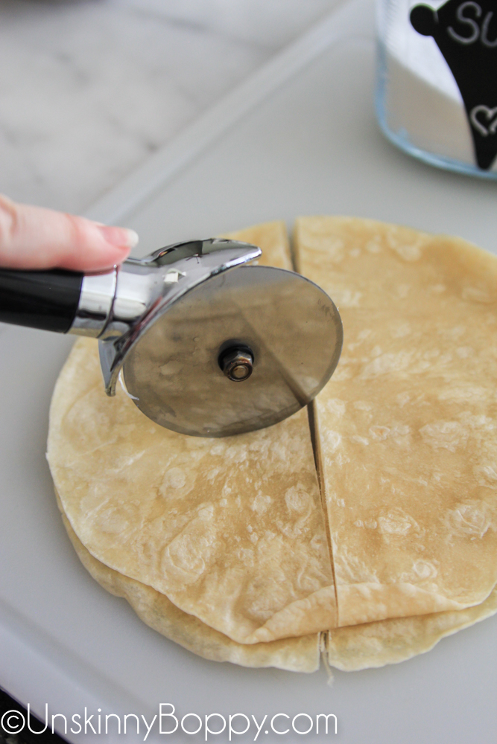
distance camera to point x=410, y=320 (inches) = 13.4
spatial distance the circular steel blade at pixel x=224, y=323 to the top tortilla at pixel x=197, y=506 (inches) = 2.5
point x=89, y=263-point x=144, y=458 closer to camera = point x=89, y=263
